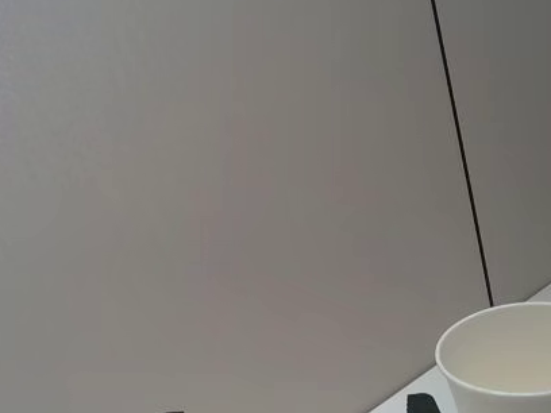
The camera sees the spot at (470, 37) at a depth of 18.7 in.
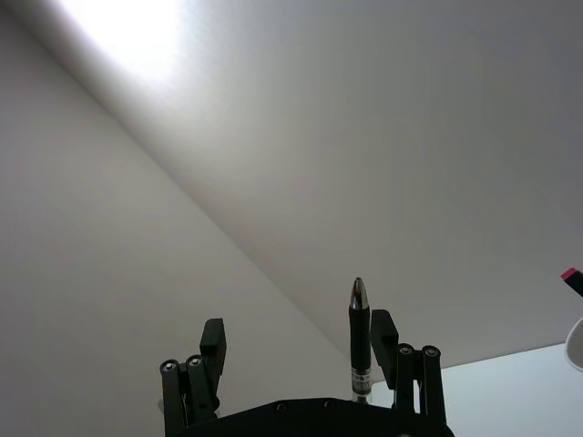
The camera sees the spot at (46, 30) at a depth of 41.0 in.
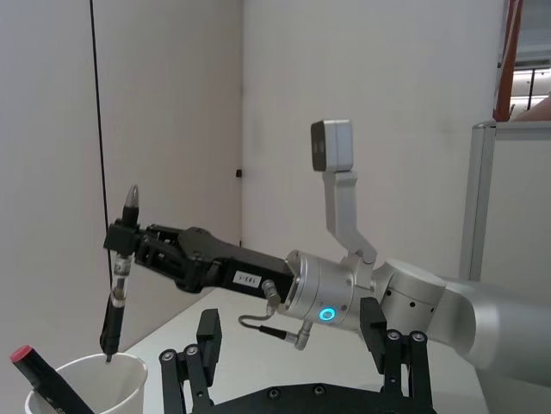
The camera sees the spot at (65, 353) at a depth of 17.5 in.
